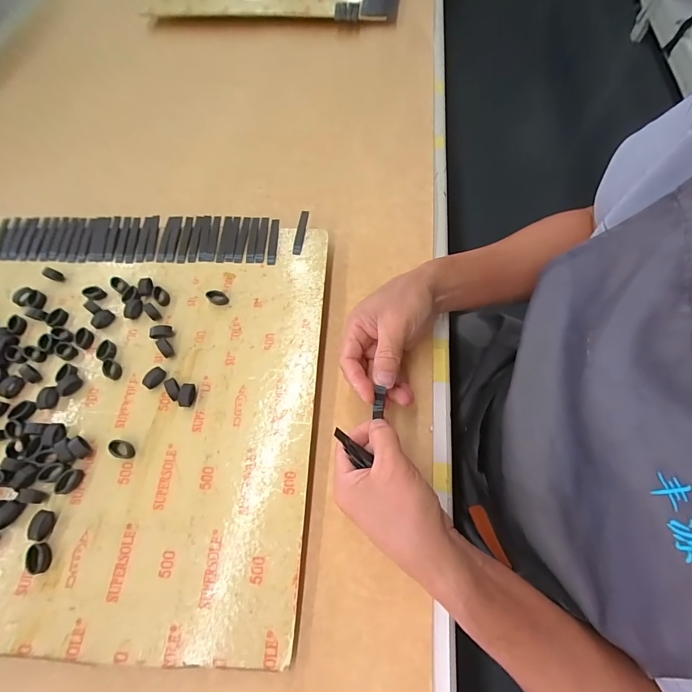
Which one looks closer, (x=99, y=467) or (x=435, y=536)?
(x=435, y=536)

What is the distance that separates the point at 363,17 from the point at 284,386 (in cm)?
67.9

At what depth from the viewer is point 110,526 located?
29.3 centimetres

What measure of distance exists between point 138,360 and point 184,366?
4.9 cm

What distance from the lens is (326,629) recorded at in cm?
27.6

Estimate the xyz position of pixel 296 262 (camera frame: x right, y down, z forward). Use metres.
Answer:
(-0.055, -0.092, 0.390)

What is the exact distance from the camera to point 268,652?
0.852ft

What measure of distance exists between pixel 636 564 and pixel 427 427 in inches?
6.64

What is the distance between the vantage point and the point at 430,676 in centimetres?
26.3

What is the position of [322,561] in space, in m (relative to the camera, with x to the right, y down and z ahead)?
(-0.019, 0.179, 0.292)

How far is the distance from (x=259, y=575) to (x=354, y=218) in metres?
0.385

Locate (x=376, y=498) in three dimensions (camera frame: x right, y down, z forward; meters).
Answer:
(0.021, 0.106, 0.244)

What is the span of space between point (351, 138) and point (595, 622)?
1.873 feet

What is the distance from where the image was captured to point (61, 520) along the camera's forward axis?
0.966 feet

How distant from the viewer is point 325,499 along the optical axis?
31.3cm

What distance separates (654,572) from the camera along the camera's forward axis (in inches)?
6.97

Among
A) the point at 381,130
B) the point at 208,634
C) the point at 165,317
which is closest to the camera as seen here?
the point at 208,634

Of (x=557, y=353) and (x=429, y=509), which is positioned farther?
(x=557, y=353)

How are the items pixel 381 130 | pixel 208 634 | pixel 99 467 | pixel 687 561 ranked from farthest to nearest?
1. pixel 381 130
2. pixel 99 467
3. pixel 208 634
4. pixel 687 561

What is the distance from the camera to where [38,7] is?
63.5cm

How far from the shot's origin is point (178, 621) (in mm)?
265

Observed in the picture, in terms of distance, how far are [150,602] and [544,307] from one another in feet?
1.289

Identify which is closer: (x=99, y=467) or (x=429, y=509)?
(x=429, y=509)
